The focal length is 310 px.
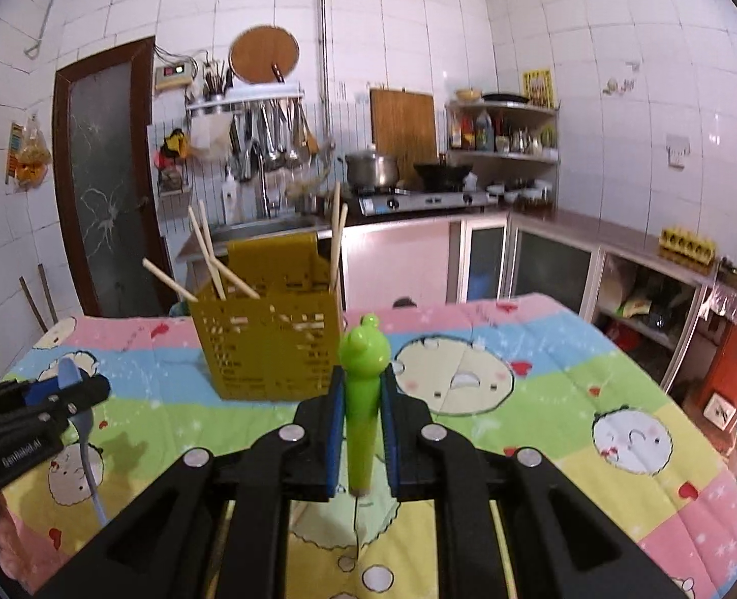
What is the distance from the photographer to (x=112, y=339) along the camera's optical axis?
42.2 cm

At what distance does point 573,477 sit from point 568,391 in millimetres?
118

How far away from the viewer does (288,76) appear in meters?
1.296

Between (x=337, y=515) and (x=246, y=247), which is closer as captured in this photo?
(x=337, y=515)

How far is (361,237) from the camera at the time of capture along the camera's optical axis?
123.9cm

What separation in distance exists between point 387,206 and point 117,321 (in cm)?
106.4

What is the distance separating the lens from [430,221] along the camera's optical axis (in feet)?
4.195

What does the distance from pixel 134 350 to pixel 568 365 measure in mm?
628

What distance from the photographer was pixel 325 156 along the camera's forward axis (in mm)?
1510

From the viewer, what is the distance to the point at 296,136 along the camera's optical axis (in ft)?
4.600

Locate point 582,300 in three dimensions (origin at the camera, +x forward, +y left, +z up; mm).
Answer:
(1166, -960, -10)

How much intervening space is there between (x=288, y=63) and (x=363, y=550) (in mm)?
1823

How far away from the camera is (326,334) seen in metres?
0.297

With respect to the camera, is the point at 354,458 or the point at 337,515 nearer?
the point at 354,458

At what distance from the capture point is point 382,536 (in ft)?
0.600

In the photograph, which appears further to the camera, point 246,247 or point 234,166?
point 234,166

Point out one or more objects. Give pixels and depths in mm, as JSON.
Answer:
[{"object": "holder", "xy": [268, 339], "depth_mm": 295}, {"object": "fork", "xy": [362, 395], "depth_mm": 110}, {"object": "pot", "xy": [375, 169], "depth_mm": 1295}]

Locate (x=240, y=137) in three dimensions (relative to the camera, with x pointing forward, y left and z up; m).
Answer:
(1.296, 0.624, 0.791)
